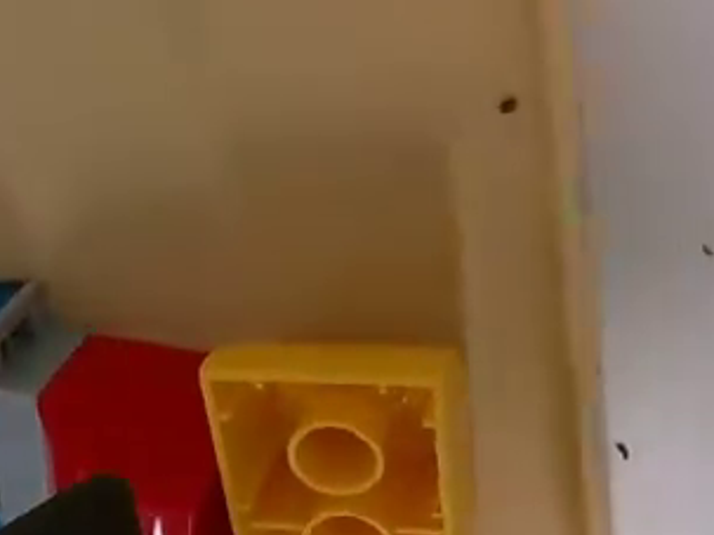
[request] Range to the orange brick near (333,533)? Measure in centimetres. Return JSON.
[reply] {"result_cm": 14.4}
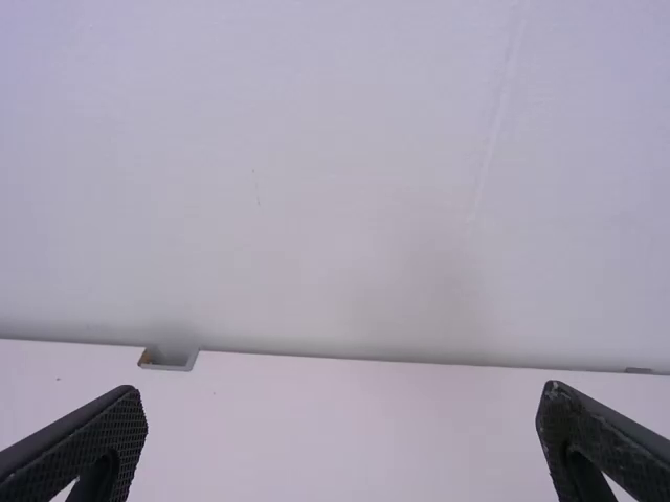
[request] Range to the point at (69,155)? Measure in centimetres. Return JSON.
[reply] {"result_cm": 39.3}
